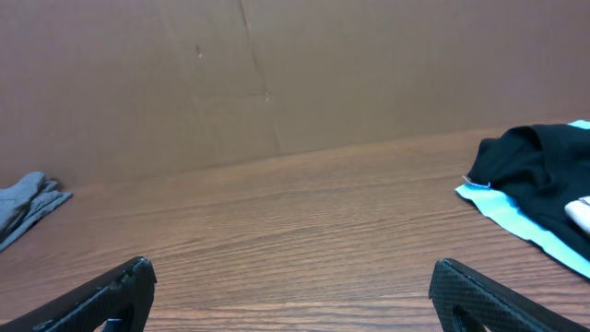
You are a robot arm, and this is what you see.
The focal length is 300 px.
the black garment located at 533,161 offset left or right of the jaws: right by 0.29 m
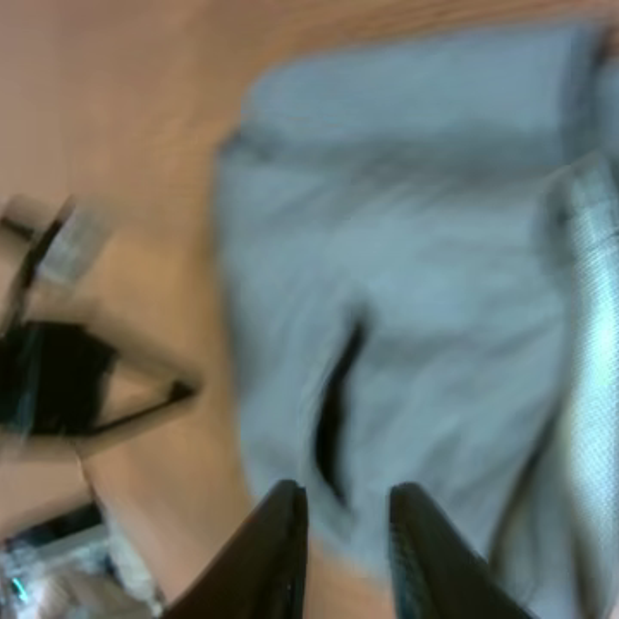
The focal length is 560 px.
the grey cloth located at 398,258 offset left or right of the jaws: right by 0.02 m
